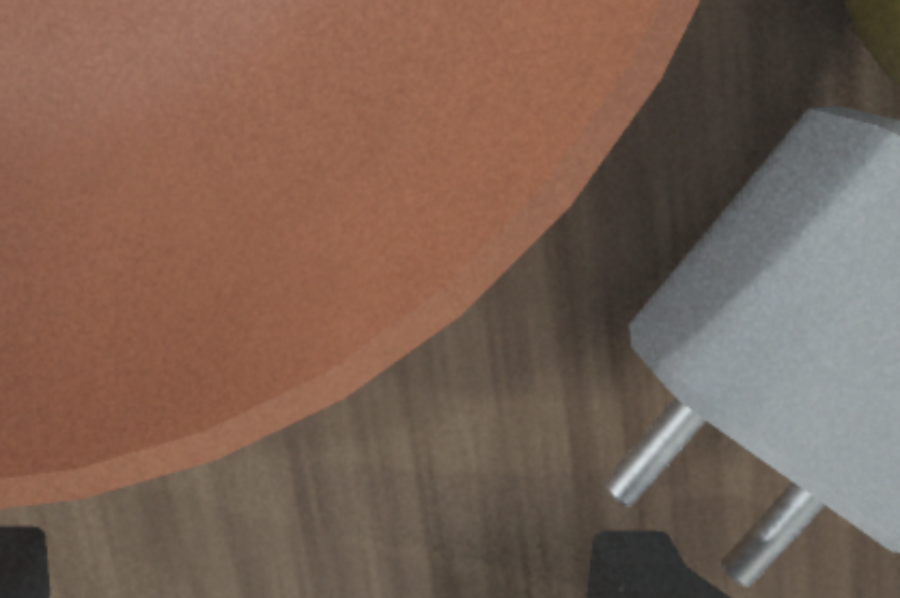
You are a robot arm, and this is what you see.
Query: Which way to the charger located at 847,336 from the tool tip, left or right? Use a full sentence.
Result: Horizontally, the charger located at 847,336 is offset from the gripper to the right.
